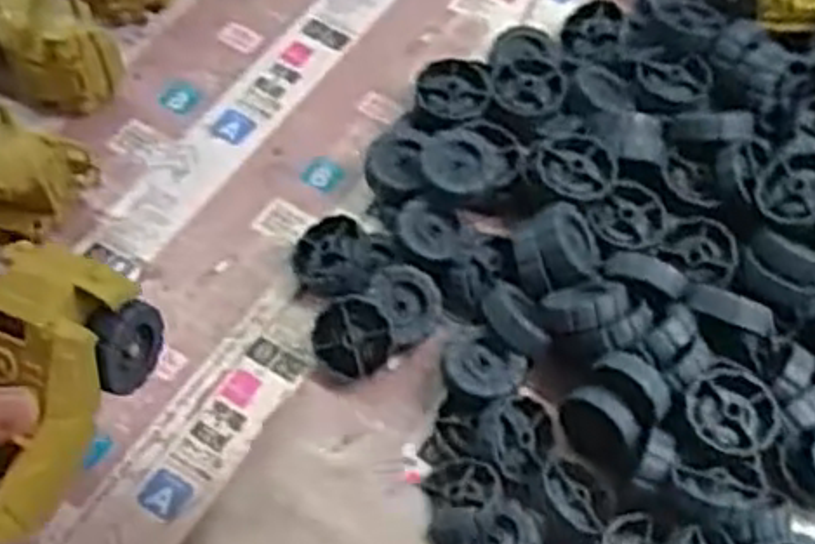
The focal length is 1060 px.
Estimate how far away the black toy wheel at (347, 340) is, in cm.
49.6
